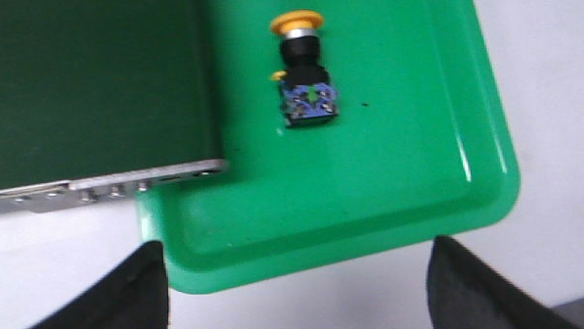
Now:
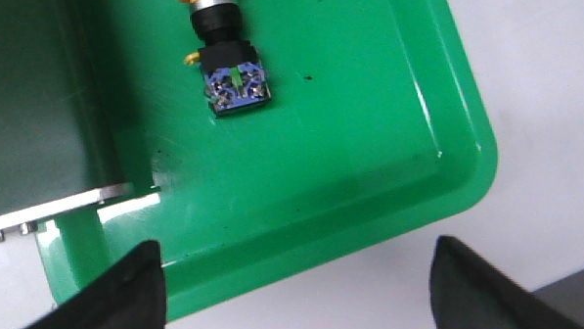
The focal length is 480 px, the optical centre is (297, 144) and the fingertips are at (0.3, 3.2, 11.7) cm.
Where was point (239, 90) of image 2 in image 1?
[313, 104]
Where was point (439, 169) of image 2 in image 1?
[468, 192]
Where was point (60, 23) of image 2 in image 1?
[195, 32]
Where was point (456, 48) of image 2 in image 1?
[492, 90]
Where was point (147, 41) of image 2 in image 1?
[240, 61]
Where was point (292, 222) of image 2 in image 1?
[338, 222]
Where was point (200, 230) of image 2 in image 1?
[261, 218]
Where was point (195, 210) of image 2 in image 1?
[259, 200]
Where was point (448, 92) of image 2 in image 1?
[482, 128]
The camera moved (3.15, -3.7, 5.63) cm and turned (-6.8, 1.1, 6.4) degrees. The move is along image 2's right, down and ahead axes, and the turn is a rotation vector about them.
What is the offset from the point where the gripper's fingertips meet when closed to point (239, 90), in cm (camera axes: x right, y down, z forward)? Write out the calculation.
Same point in image 1: (313, 104)
Lens distortion: small
Without the rotation = (313, 104) rotated by (6.8, -1.1, -6.4) degrees = (296, 45)
Shift in x = 296 - 239 = 57 px
Pixels from centre = 296 - 297 = -1 px
Depth = (focal length · move right - pixels from centre · move ahead) / shift = (480 · 3.15 - (-1) · 5.63) / 57 = (1512 - (-5.63)) / 57 = 1517.63 / 57 = 26.6 cm
Right of the camera = (x - centre x) · depth / focal length = (239 - 297) · 26.6 / 480 = -3.2 cm
Down from the camera = (y - centre y) · depth / focal length = (90 - 144) · 26.6 / 480 = -3.0 cm
Offset = (right, down, depth) - fingertips = (-3.2, -3.0, 26.6) - (0.3, 3.2, 11.7) = (-3.5, -6.2, 14.9) cm
Is that point where the fingertips would close? no
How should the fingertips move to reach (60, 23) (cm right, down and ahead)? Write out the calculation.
Same point in image 1: (195, 32)
Lens distortion: small
Without the rotation = (195, 32) rotated by (6.8, -1.1, -6.4) degrees = (166, -17)
Shift in x = 166 - 60 = 106 px
Pixels from centre = 166 - 297 = -131 px
Depth = (focal length · move right - pixels from centre · move ahead) / shift = (480 · 3.15 - (-131) · 5.63) / 106 = (1512 - (-737.53)) / 106 = 2249.53 / 106 = 21.2 cm
Right of the camera ≈ -10.4 cm
Down from the camera ≈ -5.2 cm
Offset = (right, down, depth) - fingertips = (-10.4, -5.2, 21.2) - (0.3, 3.2, 11.7) = (-10.7, -8.4, 9.5) cm
Is that point where the fingertips would close? no
